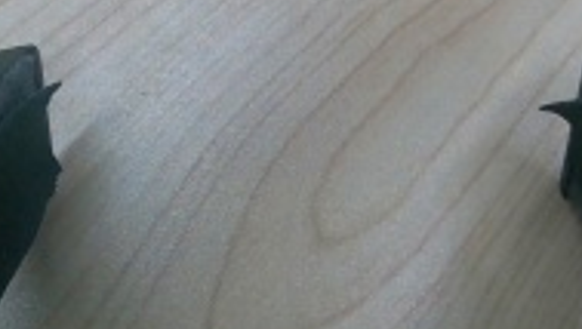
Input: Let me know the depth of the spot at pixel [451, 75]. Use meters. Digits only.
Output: 0.110
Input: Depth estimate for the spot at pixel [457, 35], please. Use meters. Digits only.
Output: 0.112
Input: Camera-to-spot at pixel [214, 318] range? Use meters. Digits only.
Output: 0.096
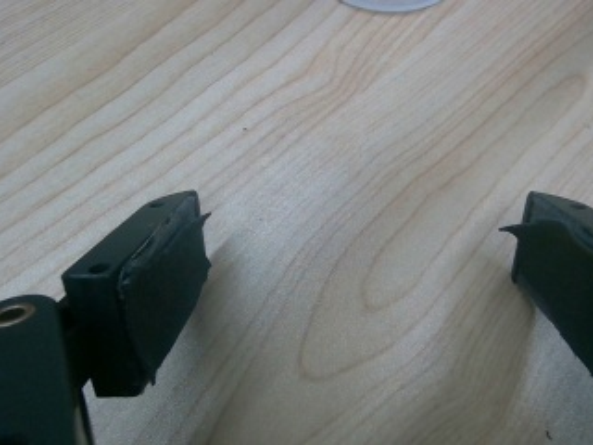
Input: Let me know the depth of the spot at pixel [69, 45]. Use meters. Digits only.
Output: 0.141
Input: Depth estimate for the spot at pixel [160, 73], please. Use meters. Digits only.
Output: 0.134
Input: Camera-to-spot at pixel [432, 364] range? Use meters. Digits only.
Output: 0.090
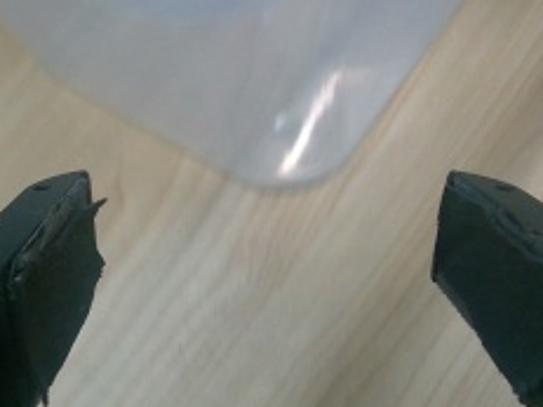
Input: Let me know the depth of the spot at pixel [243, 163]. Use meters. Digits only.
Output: 0.196
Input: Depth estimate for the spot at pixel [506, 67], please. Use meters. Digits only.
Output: 0.192
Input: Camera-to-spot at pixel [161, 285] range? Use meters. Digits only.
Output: 0.180
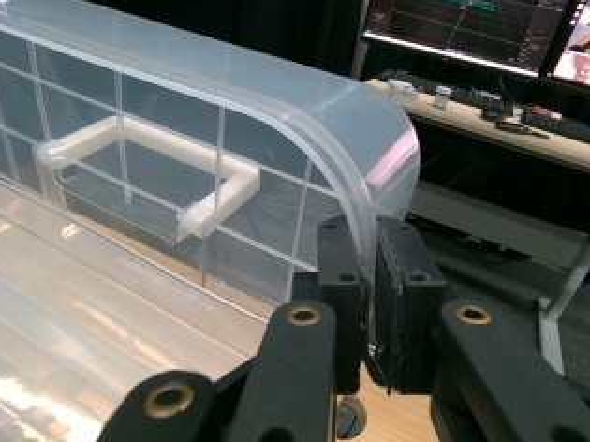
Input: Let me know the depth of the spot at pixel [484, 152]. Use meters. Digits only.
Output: 0.912
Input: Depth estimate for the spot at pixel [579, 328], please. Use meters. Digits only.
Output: 1.510
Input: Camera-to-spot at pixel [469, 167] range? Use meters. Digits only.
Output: 1.703
